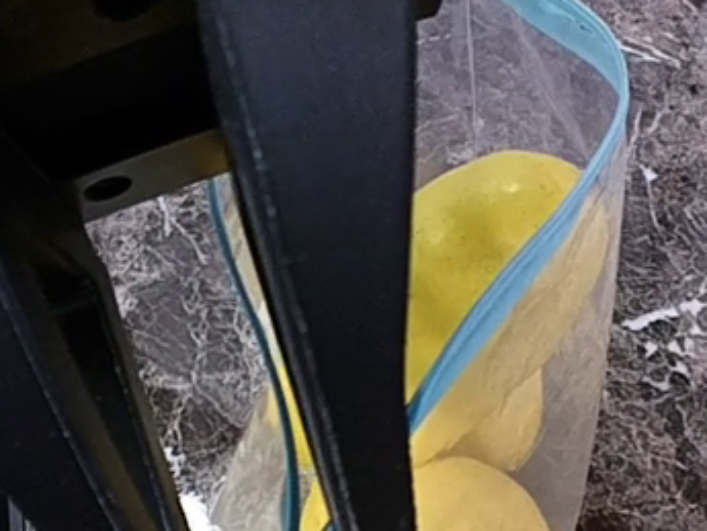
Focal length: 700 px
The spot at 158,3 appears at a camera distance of 3 in.
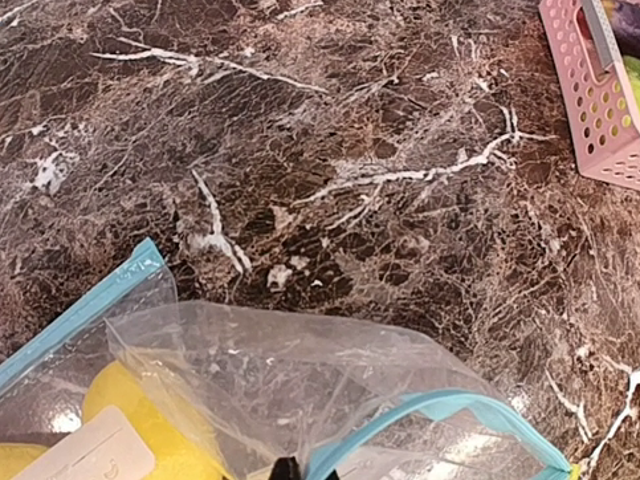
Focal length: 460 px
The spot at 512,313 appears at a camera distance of 11 in.
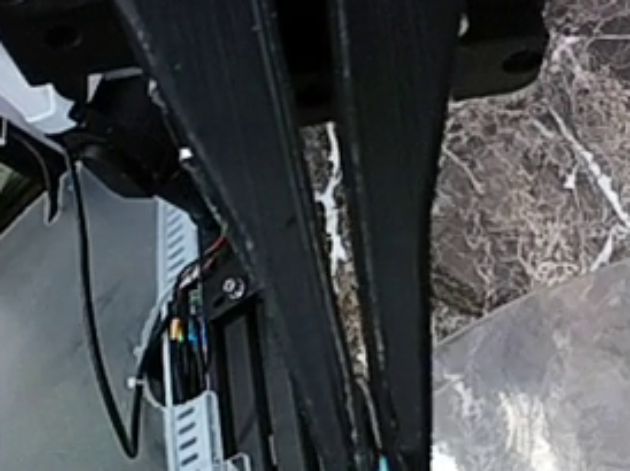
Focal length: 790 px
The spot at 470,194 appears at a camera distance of 16 in.
